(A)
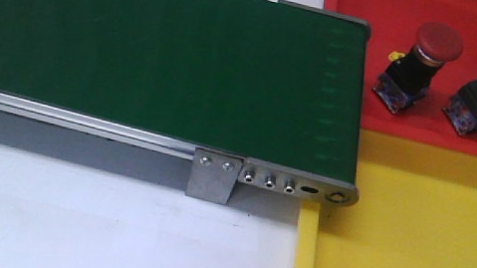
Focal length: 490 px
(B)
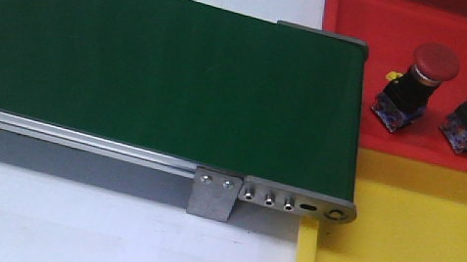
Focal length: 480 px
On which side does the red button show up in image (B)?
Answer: right
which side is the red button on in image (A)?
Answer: right
